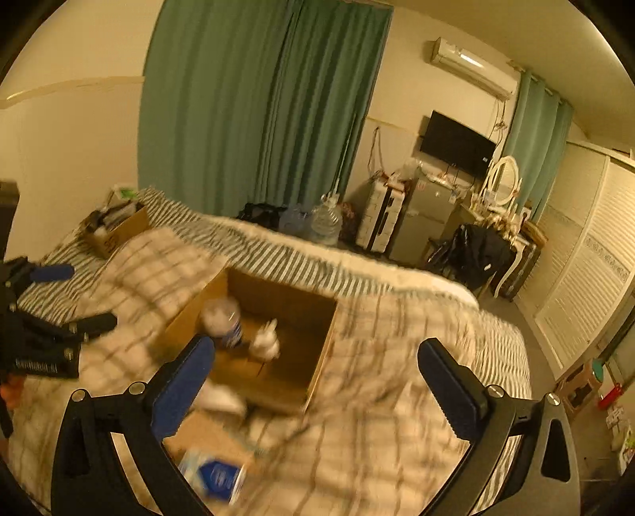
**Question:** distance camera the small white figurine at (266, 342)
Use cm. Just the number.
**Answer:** 37.5

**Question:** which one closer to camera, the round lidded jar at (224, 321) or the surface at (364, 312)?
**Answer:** round lidded jar at (224, 321)

